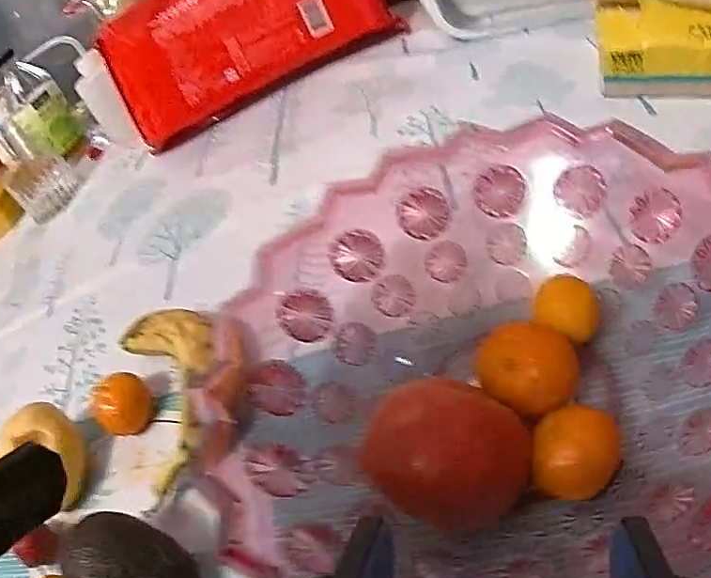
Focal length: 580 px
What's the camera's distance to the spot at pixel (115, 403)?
approximately 34.1 cm
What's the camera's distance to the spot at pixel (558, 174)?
approximately 29.0 cm
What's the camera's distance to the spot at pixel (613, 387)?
approximately 24.8 cm
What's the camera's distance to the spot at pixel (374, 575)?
approximately 9.9 cm
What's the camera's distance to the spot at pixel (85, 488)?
approximately 34.9 cm
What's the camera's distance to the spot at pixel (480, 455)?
approximately 20.0 cm
